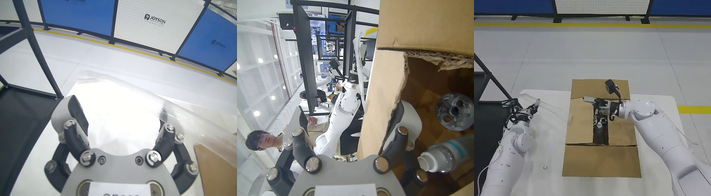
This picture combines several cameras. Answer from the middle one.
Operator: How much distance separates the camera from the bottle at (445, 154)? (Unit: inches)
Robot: 4.8 inches.
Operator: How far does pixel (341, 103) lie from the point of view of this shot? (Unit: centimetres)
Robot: 41.4 centimetres.
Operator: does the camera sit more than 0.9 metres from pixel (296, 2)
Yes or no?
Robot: No.
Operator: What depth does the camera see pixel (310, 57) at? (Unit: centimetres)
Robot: 73.2 centimetres.
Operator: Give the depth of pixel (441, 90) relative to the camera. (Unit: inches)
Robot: 8.3 inches.
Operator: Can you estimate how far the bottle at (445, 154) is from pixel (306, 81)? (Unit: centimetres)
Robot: 72.2 centimetres.
